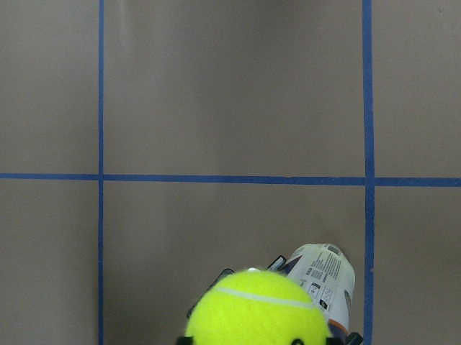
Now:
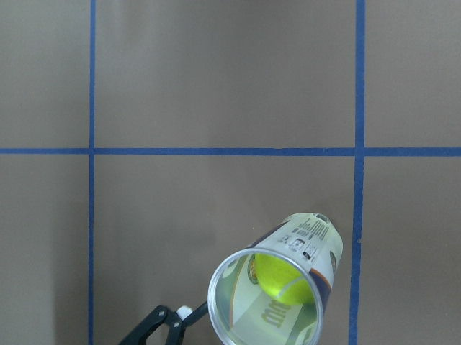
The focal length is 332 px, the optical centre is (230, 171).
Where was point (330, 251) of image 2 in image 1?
[345, 290]
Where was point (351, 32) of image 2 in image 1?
[358, 63]
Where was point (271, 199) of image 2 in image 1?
[282, 227]
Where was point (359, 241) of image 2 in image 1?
[371, 270]
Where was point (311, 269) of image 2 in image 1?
[329, 321]
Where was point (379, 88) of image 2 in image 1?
[387, 118]
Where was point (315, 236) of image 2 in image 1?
[328, 276]
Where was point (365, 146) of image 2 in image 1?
[375, 176]
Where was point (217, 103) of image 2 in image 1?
[225, 131]
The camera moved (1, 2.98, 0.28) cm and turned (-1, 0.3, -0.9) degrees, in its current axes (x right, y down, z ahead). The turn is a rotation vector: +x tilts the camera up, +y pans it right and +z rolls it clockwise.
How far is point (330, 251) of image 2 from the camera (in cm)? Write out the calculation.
In image 1: (345, 290)
Lens distortion: small
Without the rotation = (345, 290) rotated by (1, -0.3, 0.9) degrees = (341, 285)
Parallax in y = 285 - 251 = 34 px
Pixels from centre = 285 - 171 = 114 px
Depth = (focal length × move down - pixels from centre × move ahead) / parallax = (332 × 2.98 - 114 × 0.28) / 34 = (989.36 - 31.92) / 34 = 957.44 / 34 = 28.2 cm
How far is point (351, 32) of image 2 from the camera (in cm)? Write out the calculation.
In image 1: (358, 63)
Lens distortion: small
Without the rotation = (358, 63) rotated by (1, -0.3, 0.9) degrees = (358, 59)
Parallax in y = 59 - 32 = 27 px
Pixels from centre = 59 - 171 = -112 px
Depth = (focal length × move down - pixels from centre × move ahead) / parallax = (332 × 2.98 - (-112) × 0.28) / 27 = (989.36 - (-31.36)) / 27 = 1020.72 / 27 = 37.8 cm
